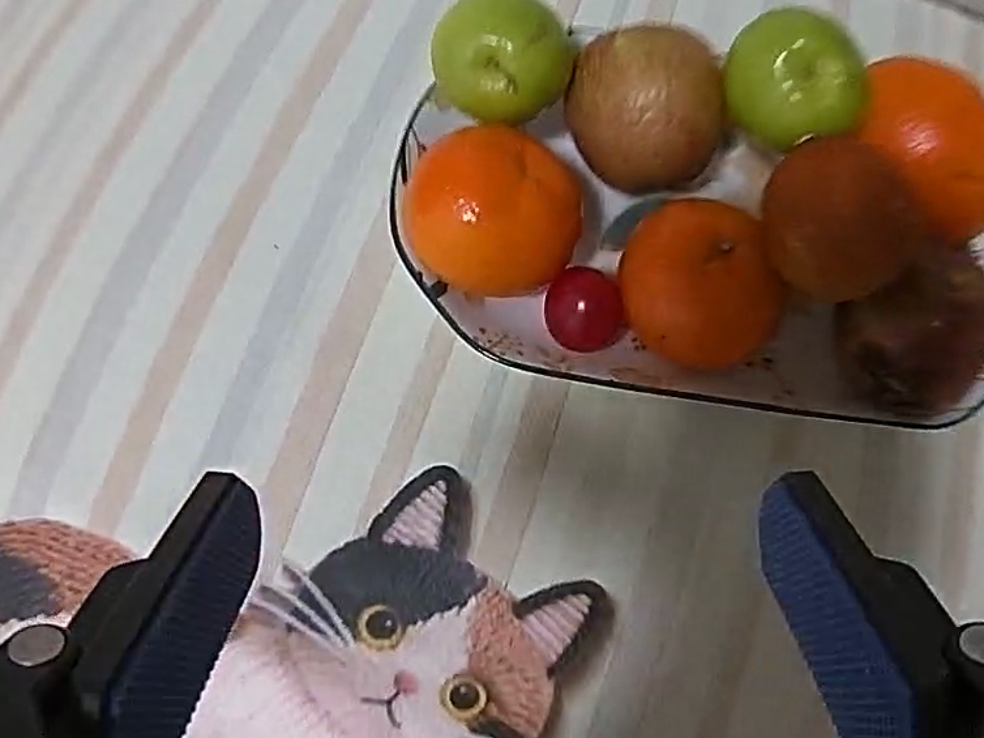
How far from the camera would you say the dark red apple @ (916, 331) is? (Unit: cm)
25.2
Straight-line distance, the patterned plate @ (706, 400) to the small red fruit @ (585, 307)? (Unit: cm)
5.9
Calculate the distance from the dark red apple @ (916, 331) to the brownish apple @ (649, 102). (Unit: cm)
12.7
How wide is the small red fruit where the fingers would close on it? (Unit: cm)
2.8
